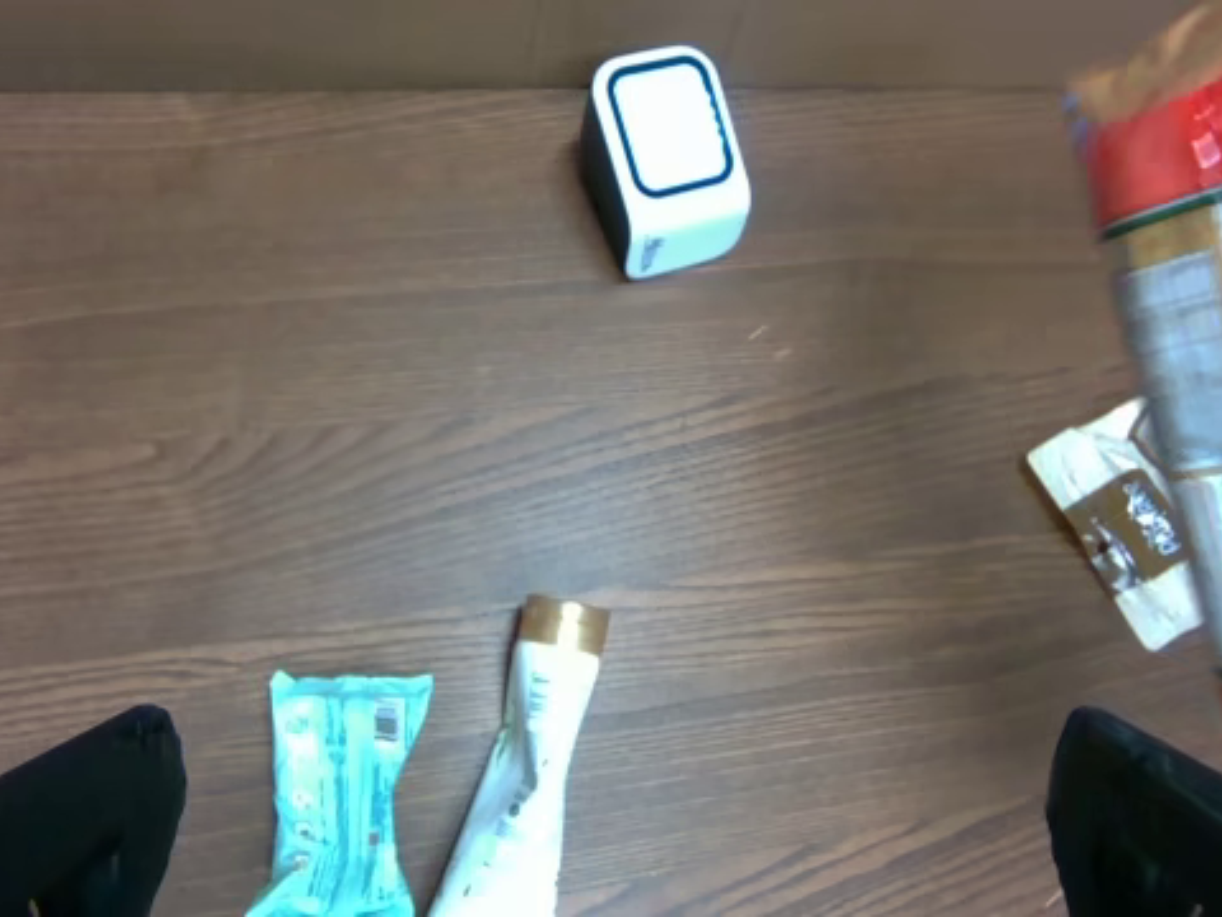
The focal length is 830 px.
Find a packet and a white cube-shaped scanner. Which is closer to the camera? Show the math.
Packet: at (566, 625), depth ≈ 47.3 cm
White cube-shaped scanner: at (663, 166), depth ≈ 52.9 cm
Compare the depths: 47.3 < 52.9
Closer to the camera: packet
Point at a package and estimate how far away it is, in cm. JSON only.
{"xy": [347, 722], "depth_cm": 43.9}
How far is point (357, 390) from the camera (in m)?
0.522
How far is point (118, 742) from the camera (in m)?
0.084
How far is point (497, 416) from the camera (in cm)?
53.4
